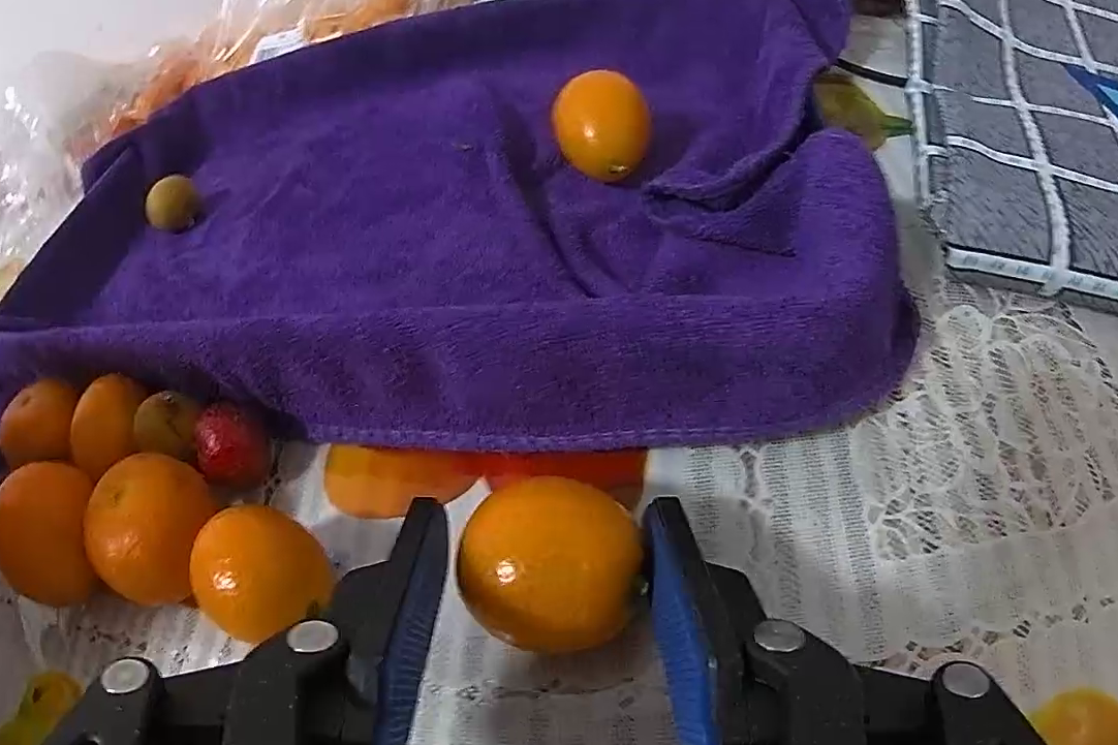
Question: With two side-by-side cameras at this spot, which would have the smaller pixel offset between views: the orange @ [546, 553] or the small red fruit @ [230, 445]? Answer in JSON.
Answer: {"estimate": "the small red fruit"}

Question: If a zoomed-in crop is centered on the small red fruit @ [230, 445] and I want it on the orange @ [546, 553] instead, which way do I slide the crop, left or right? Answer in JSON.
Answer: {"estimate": "right"}

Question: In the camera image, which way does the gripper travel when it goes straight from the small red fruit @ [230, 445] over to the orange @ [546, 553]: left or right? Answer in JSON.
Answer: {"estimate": "right"}

